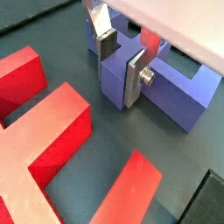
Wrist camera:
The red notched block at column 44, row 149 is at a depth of 9 centimeters.
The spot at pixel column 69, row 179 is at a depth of 11 centimeters.
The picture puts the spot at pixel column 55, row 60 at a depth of 18 centimeters.
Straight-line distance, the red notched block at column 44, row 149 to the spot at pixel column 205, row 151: 14 centimeters.
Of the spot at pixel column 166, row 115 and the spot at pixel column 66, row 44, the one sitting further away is the spot at pixel column 66, row 44.
